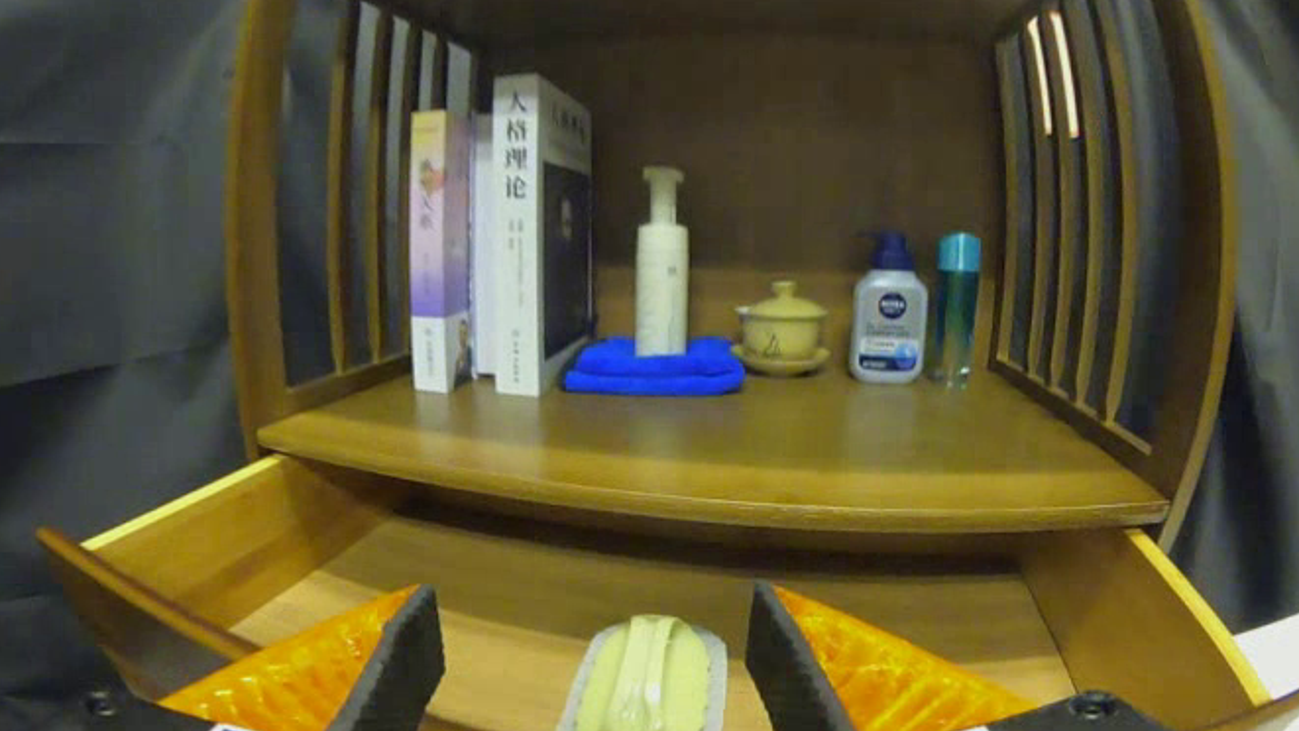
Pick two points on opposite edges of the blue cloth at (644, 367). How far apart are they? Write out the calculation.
Actual span ≈ 13.1 cm
Edges: (570, 367), (741, 367)
Span in the image = 741 - 570 = 171 px
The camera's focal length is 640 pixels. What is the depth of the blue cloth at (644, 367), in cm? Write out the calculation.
Distance = focal length · actual span / span in the image = 640 · 13.1 / 171 = 49.0 cm
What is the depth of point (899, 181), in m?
0.568
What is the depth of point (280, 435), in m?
0.364
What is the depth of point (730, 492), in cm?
30.0
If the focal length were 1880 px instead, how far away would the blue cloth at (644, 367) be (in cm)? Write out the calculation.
Distance = focal length · actual span / span in the image = 1880 · 13.1 / 171 = 144.0 cm
